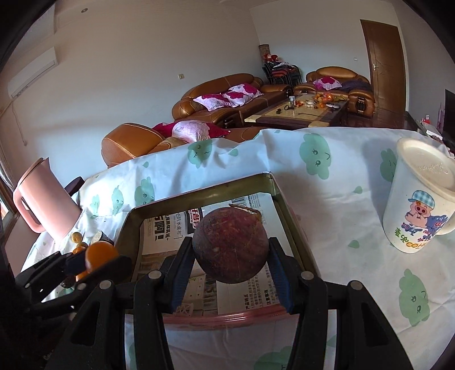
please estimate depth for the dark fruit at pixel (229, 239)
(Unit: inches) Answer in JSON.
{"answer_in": 3.7}

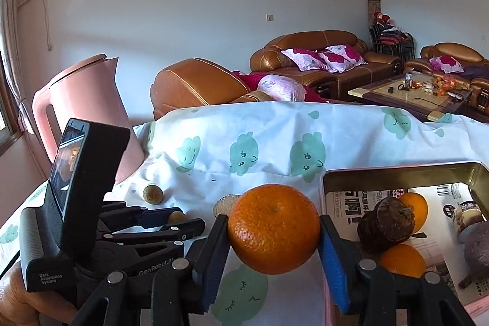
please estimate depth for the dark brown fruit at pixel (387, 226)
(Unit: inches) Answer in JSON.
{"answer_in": 5.7}

